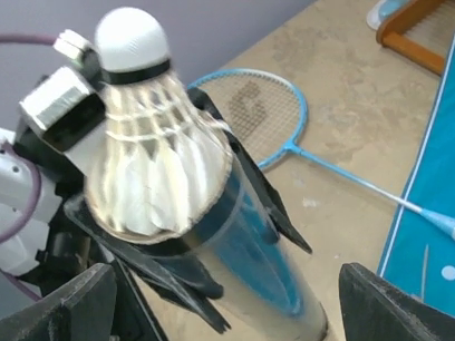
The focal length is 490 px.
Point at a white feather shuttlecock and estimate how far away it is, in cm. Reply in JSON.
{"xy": [158, 174], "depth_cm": 18.8}
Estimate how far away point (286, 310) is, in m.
0.380
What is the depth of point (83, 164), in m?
0.316
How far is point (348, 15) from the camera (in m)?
0.794
